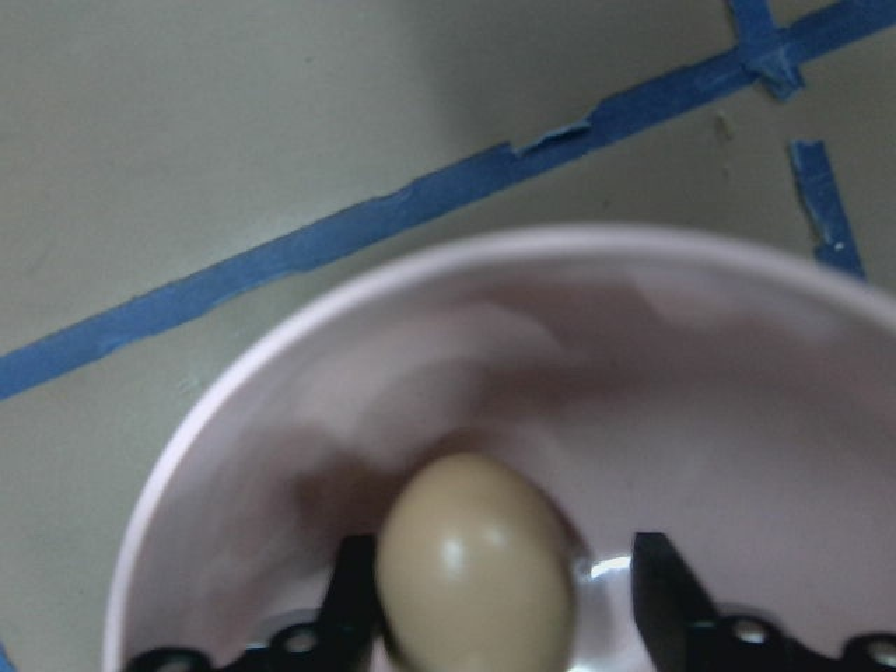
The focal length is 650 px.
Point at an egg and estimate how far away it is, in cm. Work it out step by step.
Position in the image: (473, 577)
Endpoints: (377, 562), (570, 562)
Size in pixels = 570 - 377 = 193 px
Physical size: about 4.0 cm
Depth = focal length * physical size / size in pixels = 650 * 4.0 / 193 = 13.5 cm
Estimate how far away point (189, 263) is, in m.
0.154
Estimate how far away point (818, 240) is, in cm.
15.6
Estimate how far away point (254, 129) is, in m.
0.150
